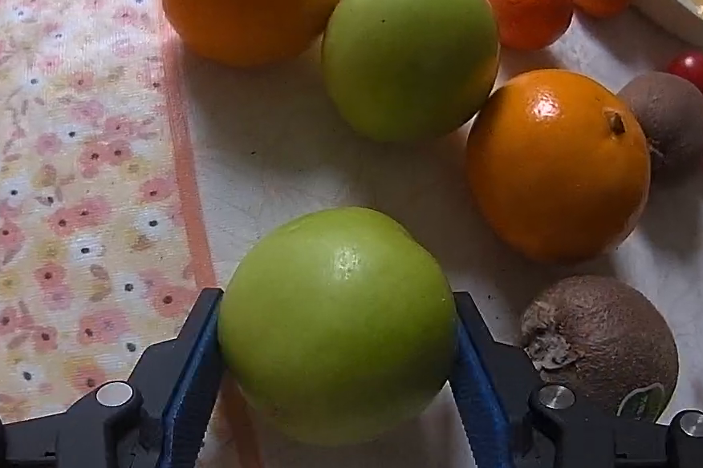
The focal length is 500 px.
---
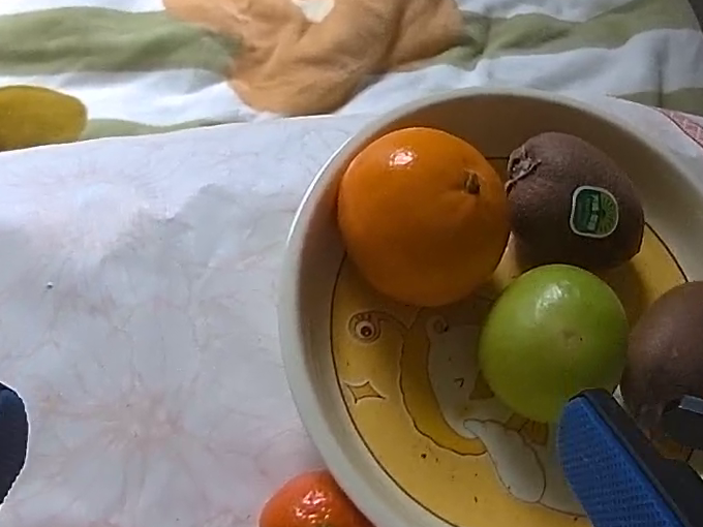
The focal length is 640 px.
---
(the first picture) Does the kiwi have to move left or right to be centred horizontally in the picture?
Left
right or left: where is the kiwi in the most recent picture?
Right
